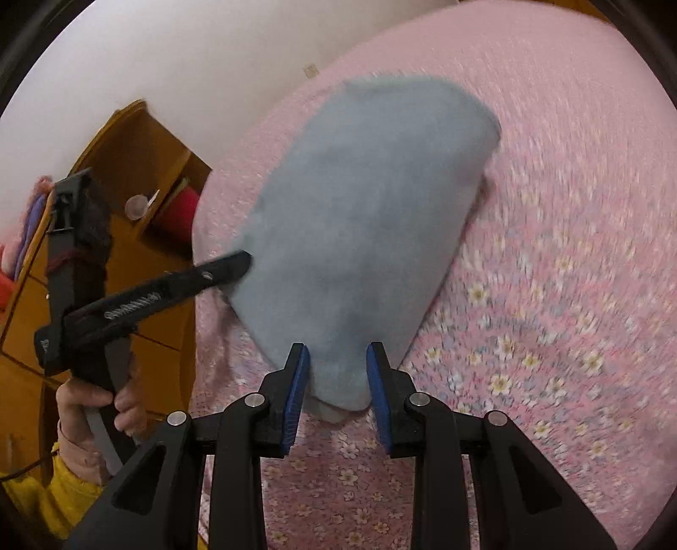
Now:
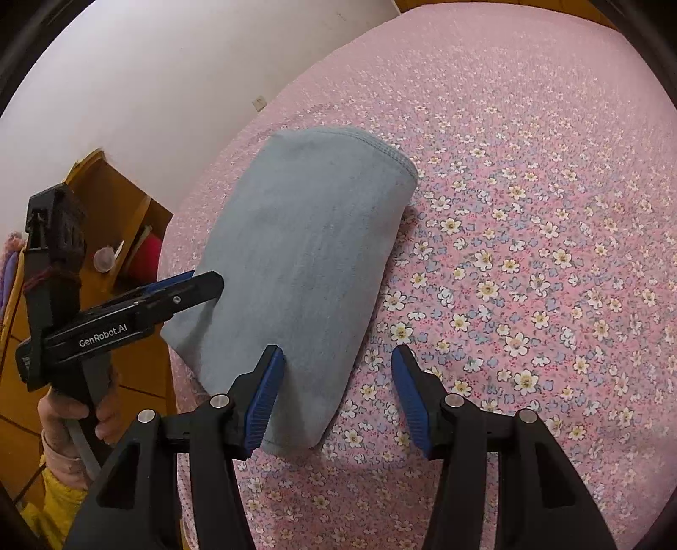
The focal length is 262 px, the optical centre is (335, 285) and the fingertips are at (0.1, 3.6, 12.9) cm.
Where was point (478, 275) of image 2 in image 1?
[555, 249]
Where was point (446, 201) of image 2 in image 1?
[525, 174]
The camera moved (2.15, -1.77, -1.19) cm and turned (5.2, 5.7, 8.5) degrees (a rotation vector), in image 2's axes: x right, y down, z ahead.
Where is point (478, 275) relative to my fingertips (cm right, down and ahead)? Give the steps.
Match in image 1: (555, 249)
Lens distortion: too large to triangulate
Estimated depth ~ 11.0 cm
Right of the camera ~ 6.7 cm
Down from the camera ~ -0.5 cm
From the fingertips = (right, down, depth) - fingertips = (6.7, -0.5, 11.0) - (0.1, 3.6, 12.9) = (6.6, -4.1, -1.9) cm
Would closing now pinch that exact spot? no
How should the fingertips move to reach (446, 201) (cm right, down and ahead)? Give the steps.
Match in image 1: (525, 174)
Lens distortion: too large to triangulate
Estimated depth ~ 13.3 cm
Right of the camera ~ 6.3 cm
Down from the camera ~ -4.7 cm
From the fingertips = (right, down, depth) - fingertips = (6.3, -4.7, 13.3) - (0.1, 3.6, 12.9) = (6.2, -8.3, 0.4) cm
Would closing now pinch that exact spot? no
